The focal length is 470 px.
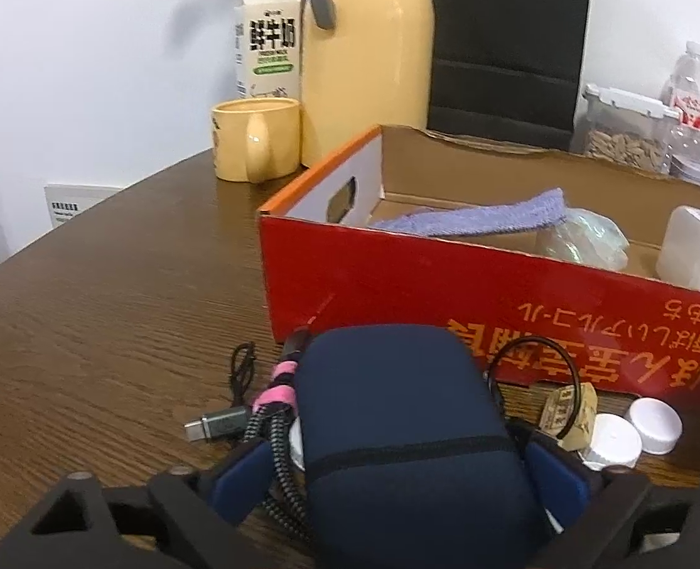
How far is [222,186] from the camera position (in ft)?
1.53

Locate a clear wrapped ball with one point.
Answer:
[581,238]

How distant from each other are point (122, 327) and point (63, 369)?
4.6cm

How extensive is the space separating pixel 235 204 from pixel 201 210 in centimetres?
3.2

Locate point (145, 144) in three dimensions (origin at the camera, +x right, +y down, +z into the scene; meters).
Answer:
(-0.440, -0.304, 0.906)

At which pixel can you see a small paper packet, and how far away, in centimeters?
[563, 411], 17.6 centimeters

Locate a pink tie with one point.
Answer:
(276, 397)

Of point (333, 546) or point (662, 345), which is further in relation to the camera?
point (662, 345)

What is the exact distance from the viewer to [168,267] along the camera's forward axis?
32.1 centimetres

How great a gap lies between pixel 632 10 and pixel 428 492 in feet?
2.22

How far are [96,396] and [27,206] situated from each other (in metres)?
1.33

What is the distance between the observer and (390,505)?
4.45 inches

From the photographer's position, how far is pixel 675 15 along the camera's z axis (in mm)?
453

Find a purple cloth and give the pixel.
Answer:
(487, 213)

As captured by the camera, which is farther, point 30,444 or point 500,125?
point 500,125

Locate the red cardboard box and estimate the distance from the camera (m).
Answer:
(531,301), 0.184 m

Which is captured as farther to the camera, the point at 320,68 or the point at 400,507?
the point at 320,68

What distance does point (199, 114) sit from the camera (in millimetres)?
823

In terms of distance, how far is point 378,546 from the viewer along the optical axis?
0.11 meters

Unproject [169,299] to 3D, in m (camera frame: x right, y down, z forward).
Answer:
(-0.115, 0.008, 0.284)

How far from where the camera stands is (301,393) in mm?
150

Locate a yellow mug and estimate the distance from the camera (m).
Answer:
(255, 137), 0.417 m

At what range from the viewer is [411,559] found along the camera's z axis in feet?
0.34
